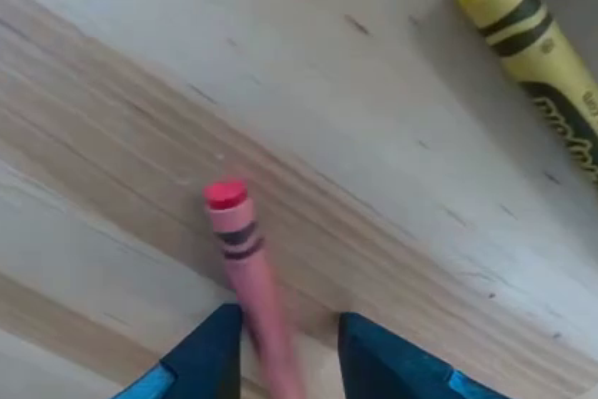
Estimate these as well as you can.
Question: With depth held fixed, what translation aligns the gripper with the yellow crayon at column 584, row 122?
[A] 4 centimeters left, 5 centimeters up [B] 4 centimeters left, 5 centimeters down [C] 4 centimeters right, 5 centimeters up [D] 4 centimeters right, 5 centimeters down
Answer: [C] 4 centimeters right, 5 centimeters up

Question: How far from the tips of my gripper is the pink-red crayon at column 255, row 298?
[A] 4 centimeters [B] 2 centimeters
Answer: [B] 2 centimeters

Question: What's the range from the camera to the yellow crayon at column 584, row 122?
[A] 4 centimeters [B] 7 centimeters [C] 11 centimeters
Answer: [B] 7 centimeters

